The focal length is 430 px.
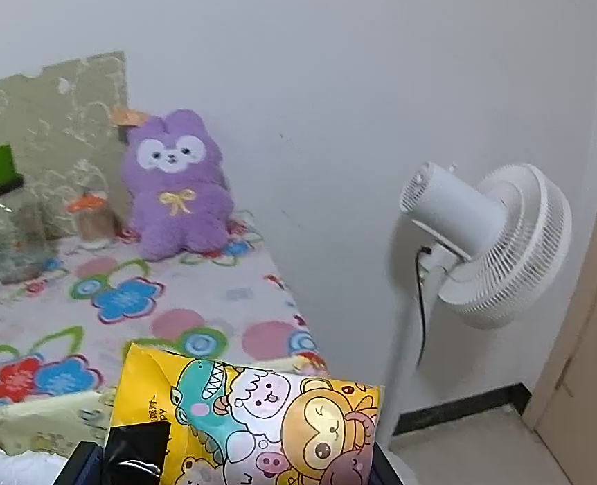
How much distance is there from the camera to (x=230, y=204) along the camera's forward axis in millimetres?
581

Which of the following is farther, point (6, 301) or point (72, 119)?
point (72, 119)

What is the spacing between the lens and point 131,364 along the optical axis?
0.11 m

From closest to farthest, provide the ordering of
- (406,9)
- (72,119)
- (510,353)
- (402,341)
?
(72,119)
(406,9)
(402,341)
(510,353)

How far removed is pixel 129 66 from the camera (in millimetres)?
568

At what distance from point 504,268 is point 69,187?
2.192 feet

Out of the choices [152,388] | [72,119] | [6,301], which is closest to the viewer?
[152,388]

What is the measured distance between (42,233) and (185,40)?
0.35 meters

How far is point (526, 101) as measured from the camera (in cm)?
77.6

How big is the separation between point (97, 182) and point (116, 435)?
1.981 ft

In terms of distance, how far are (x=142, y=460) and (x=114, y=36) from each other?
62.1cm

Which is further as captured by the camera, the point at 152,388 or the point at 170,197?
the point at 170,197

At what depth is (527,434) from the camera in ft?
3.75

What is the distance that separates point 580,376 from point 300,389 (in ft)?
4.03

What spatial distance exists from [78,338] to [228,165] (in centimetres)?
38.2

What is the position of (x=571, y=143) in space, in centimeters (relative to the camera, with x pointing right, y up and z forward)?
(64.8, 27.0, 85.0)

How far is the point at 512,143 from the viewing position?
2.658ft

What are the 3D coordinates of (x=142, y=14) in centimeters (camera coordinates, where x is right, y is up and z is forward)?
(-20.7, 35.2, 54.1)

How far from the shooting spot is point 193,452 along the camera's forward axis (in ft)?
0.31

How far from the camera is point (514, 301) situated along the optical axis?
562 millimetres

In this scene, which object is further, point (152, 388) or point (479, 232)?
point (479, 232)

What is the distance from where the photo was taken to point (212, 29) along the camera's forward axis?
1.912 ft

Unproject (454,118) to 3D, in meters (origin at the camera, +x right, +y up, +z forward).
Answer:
(0.298, 0.244, 0.755)
